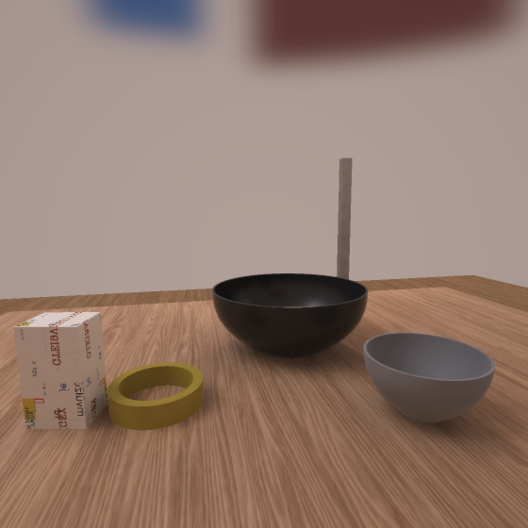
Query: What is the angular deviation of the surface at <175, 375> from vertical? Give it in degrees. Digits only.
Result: 0
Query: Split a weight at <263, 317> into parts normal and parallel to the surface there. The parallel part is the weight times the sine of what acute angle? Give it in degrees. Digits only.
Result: 84
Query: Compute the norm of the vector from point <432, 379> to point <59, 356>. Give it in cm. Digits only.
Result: 33
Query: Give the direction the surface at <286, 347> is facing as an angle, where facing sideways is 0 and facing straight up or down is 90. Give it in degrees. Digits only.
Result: 43
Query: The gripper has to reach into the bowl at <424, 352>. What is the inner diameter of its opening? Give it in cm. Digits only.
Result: 11
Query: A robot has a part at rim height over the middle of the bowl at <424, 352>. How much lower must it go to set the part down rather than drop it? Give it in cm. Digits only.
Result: 6
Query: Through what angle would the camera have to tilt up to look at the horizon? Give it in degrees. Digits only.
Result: 9
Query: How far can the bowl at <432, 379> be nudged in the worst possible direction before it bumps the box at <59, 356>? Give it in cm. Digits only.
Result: 27
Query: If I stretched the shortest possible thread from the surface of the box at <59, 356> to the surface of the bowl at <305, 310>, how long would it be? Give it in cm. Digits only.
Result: 15
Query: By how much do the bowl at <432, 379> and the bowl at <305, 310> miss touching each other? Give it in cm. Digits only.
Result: 5
